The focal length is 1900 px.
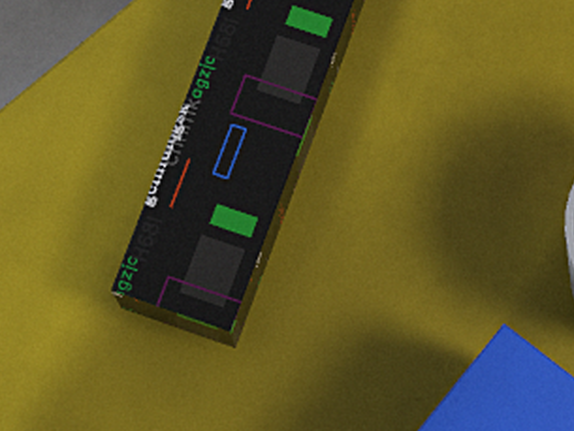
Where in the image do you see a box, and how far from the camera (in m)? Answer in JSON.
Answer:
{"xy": [255, 106], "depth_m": 0.718}

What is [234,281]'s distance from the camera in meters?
0.702

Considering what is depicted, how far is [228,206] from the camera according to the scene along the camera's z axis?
709 mm

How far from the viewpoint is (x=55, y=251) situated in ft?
2.437

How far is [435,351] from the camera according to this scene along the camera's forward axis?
728 millimetres
